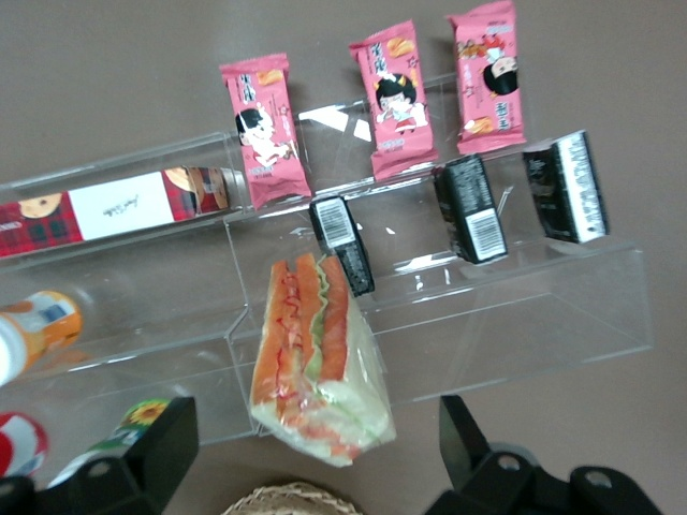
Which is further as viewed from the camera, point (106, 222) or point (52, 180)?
point (52, 180)

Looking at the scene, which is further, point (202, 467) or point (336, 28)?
point (202, 467)

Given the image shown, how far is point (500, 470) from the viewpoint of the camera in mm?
94

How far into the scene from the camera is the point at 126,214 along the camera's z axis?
12.39 inches

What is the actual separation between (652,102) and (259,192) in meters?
0.40

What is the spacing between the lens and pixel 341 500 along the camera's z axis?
1.474ft

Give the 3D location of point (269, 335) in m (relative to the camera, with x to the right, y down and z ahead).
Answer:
(-0.041, 0.041, 0.219)

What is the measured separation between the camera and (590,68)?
40.3 cm

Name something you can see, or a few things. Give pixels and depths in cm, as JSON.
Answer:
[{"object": "sandwich", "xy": [312, 359], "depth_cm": 19.3}]

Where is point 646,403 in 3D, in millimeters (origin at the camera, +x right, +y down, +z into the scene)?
(329, 161, 451)

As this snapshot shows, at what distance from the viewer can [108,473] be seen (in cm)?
9.4

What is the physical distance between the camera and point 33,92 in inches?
16.13

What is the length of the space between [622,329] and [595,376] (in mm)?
193

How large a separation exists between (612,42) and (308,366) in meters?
0.43

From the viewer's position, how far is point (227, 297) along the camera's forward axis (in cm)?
43.6

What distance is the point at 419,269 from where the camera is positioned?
430mm

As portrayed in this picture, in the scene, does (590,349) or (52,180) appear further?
(52,180)

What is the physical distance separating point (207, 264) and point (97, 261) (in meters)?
0.12
